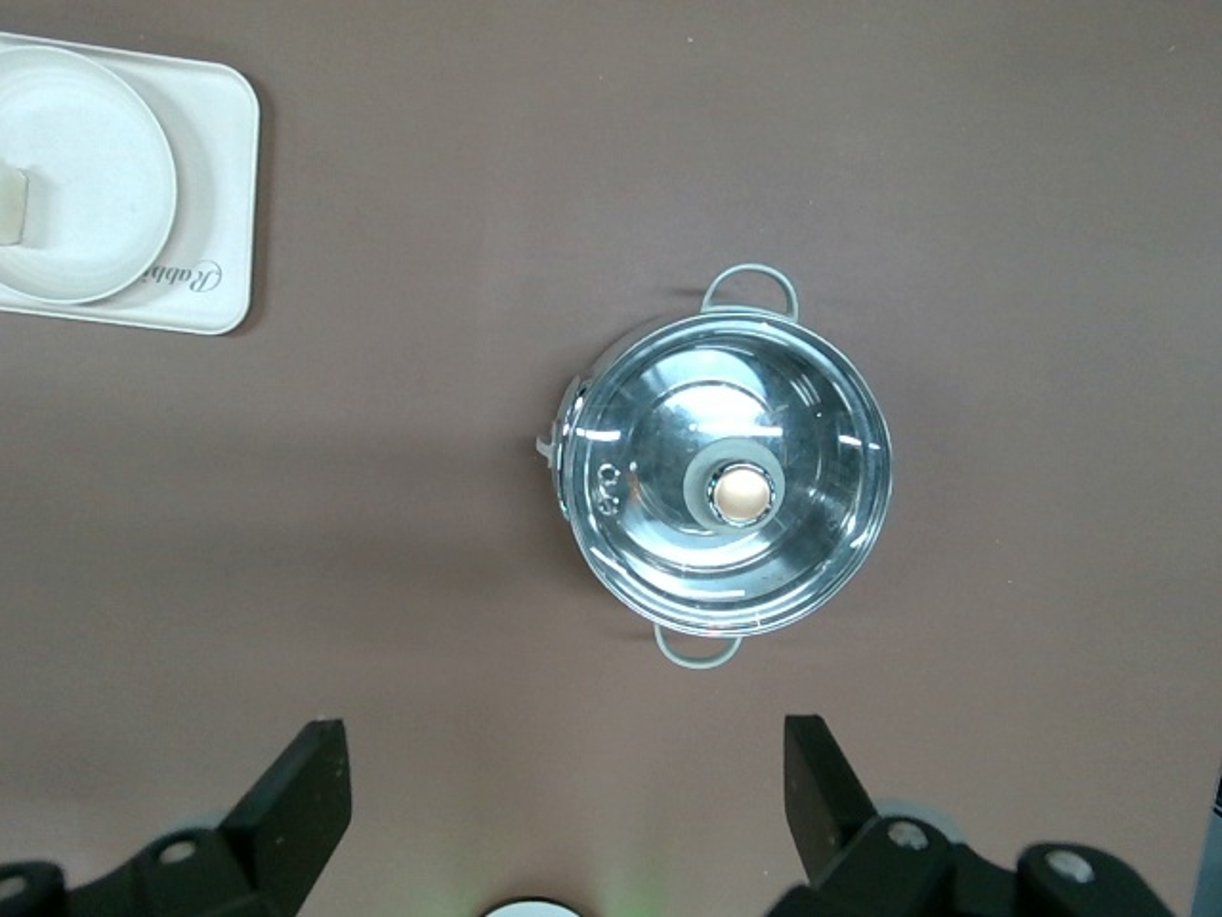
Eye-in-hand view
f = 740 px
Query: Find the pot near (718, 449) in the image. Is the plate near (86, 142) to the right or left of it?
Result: left
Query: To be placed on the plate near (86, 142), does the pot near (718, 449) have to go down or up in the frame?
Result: up
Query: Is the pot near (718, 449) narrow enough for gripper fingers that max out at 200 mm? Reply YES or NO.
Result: NO
